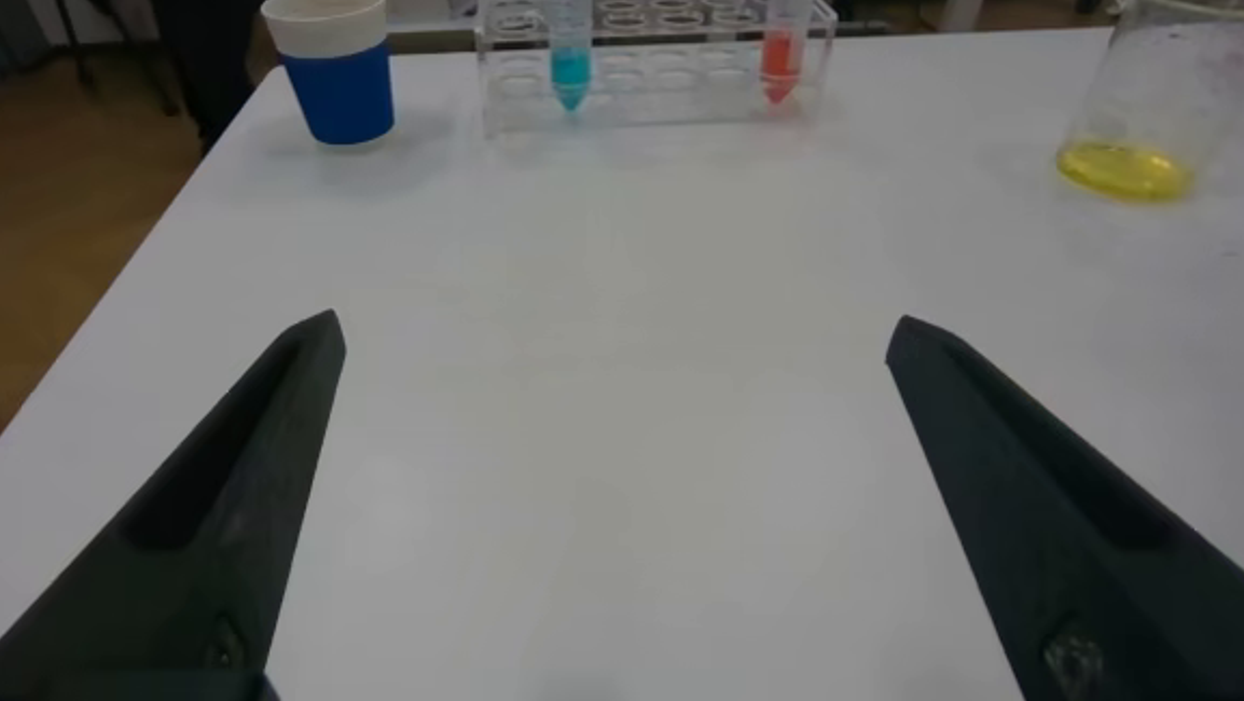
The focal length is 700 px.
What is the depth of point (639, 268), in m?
0.378
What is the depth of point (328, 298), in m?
0.366
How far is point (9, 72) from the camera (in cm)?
257.5
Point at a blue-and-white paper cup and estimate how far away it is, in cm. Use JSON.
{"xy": [326, 20], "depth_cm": 41.4}
